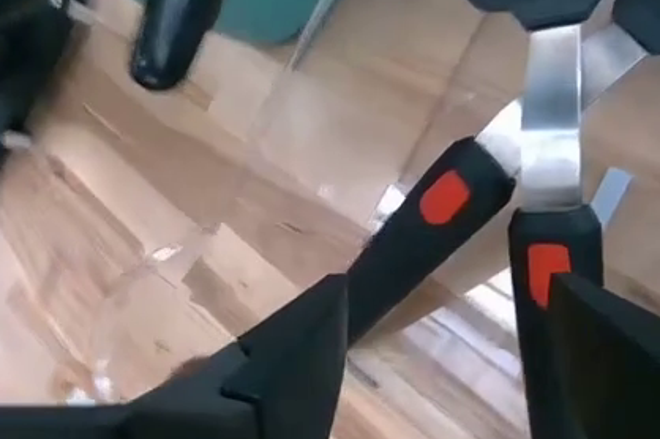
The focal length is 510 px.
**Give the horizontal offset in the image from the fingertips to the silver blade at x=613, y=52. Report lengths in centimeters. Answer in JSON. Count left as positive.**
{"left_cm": -5.1}

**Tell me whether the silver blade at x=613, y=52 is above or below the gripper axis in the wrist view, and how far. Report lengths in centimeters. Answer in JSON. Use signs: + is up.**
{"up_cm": 4.4}

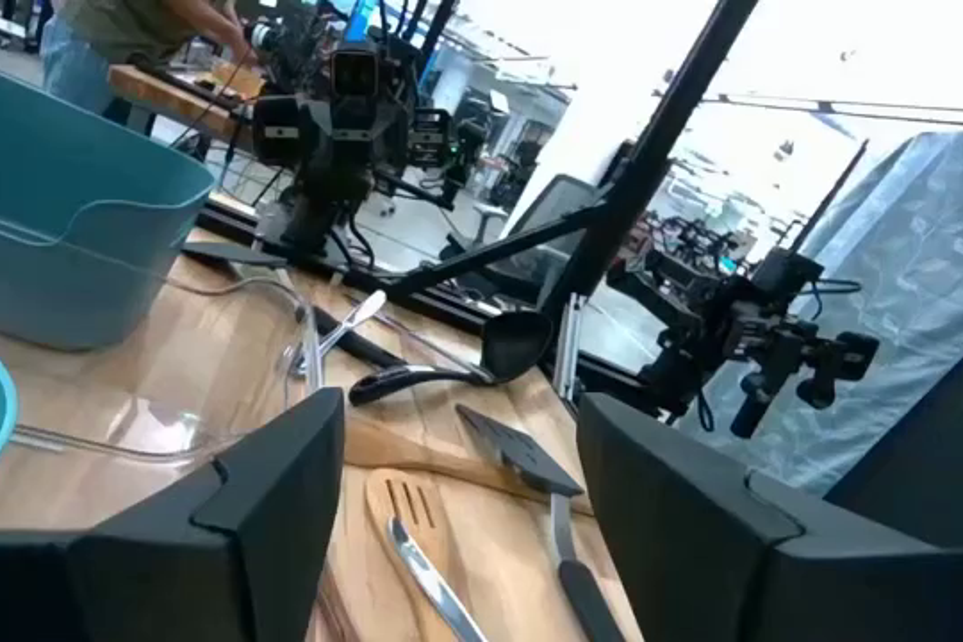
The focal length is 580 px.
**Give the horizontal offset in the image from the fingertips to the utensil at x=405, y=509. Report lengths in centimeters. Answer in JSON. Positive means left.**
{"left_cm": 1.5}

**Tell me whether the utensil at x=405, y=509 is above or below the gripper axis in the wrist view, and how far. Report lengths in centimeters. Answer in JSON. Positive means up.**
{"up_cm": -18.3}

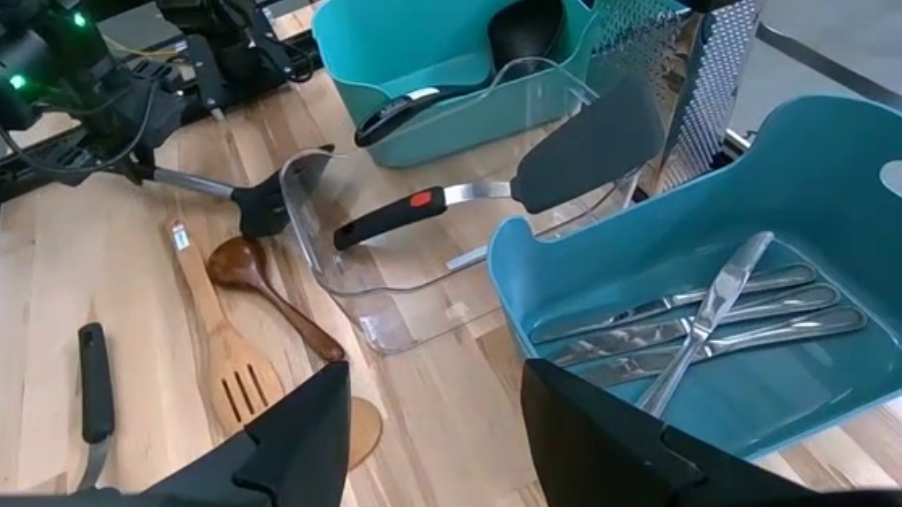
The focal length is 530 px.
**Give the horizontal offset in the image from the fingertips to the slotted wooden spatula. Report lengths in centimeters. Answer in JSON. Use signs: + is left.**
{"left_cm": 13.4}

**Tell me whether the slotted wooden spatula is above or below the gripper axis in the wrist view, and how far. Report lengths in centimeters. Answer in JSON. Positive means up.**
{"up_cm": -17.6}

